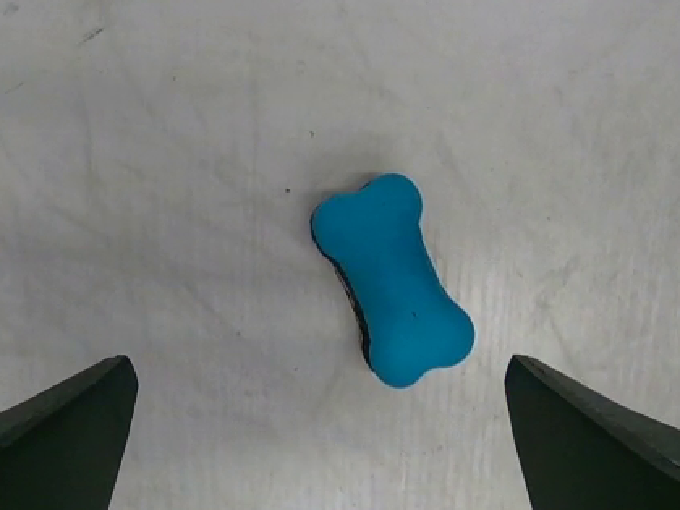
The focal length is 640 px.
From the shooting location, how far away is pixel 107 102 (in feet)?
0.753

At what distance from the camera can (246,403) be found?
23.7 cm

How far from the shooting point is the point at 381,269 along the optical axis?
0.222 m

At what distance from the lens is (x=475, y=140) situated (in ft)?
0.807

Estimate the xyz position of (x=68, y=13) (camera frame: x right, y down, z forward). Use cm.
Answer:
(-9.6, -8.5, 22.7)

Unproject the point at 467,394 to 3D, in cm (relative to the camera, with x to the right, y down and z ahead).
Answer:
(5.0, 5.5, 24.7)

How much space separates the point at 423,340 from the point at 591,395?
10.9 cm

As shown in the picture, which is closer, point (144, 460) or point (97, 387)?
point (97, 387)

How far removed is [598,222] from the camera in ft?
0.827

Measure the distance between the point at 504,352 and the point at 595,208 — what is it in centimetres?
6.7

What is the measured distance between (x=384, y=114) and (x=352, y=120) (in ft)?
0.041

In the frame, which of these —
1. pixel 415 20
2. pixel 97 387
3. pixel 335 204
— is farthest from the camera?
pixel 415 20

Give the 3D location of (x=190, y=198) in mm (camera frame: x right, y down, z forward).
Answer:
(-55, -21, 234)

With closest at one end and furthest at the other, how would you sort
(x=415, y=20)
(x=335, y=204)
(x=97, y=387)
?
1. (x=97, y=387)
2. (x=335, y=204)
3. (x=415, y=20)

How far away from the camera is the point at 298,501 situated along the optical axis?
0.240 meters

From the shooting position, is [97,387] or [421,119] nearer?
[97,387]

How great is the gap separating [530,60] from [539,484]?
0.173 metres

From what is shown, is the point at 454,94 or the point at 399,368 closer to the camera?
the point at 399,368

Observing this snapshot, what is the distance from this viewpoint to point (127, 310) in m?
0.232

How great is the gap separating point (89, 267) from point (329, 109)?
105 mm

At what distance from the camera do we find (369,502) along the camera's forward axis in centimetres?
24.3

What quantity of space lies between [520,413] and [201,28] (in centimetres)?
17.4

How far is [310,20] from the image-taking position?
0.780ft
